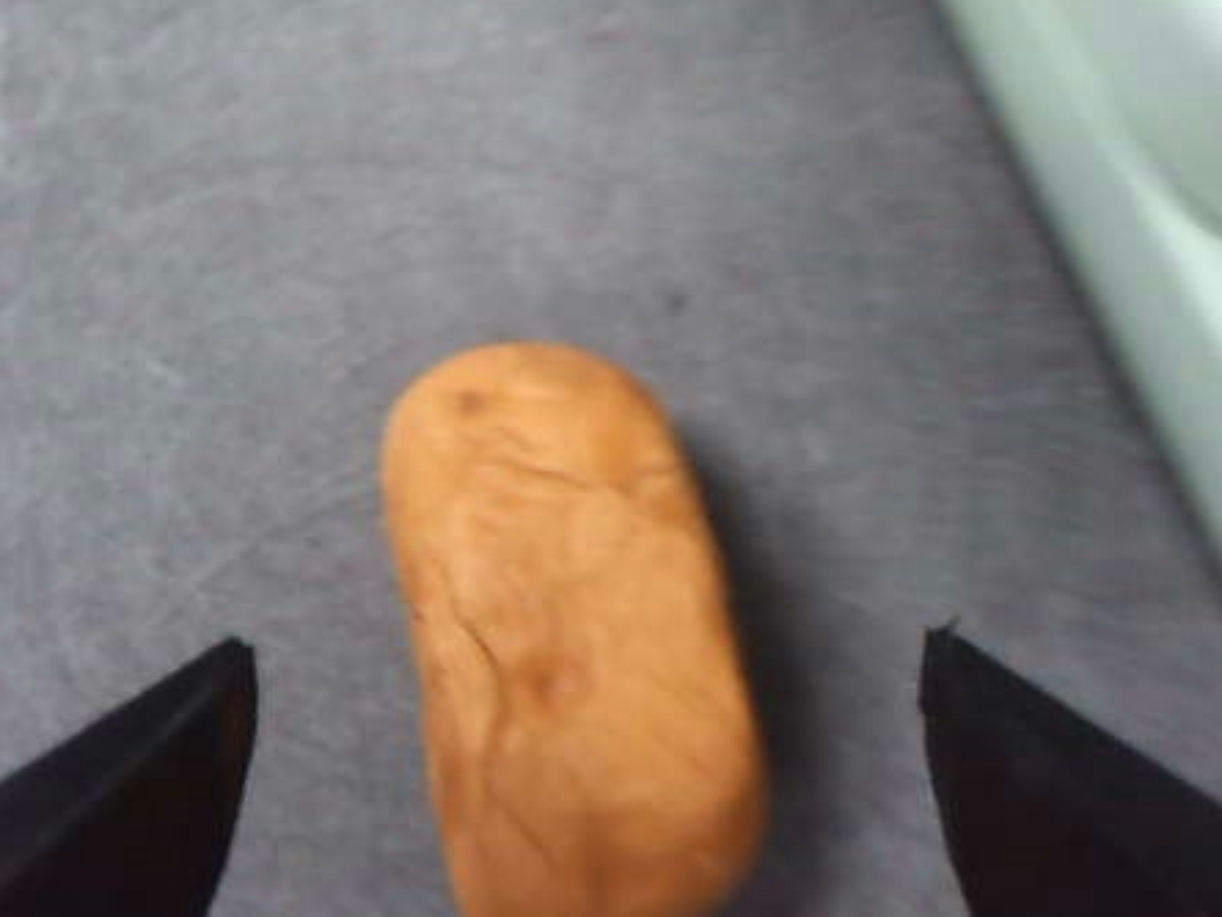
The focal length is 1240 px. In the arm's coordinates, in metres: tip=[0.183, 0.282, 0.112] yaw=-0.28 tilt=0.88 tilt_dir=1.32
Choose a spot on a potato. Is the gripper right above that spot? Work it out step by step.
Potato: pixel (568, 645)
Going straight down, the gripper lands at: (603, 776)
Gap right in the image ≈ -0.005 m
Gap up in the image ≈ 0.017 m
Image right, in the arm's axes = (cos(yaw), sin(yaw)) = (cos(-0.28), sin(-0.28)) = (0.961, -0.276)
Image up, in the arm's axes = (-sin(yaw), cos(yaw)) = (0.276, 0.961)
Move = gap right * image right + gap up * image up = -0.005 * (0.961, -0.276) + 0.017 * (0.276, 0.961) = (0.000, 0.018) m
Target = tip + move = (0.183, 0.282) + (0.000, 0.018) = (0.183, 0.300) m
Length of the move = sqrt(0.000^2 + 0.018^2) = 0.018 m
Lined up (within 0.02 m)? 0.018 < 0.02, so yes
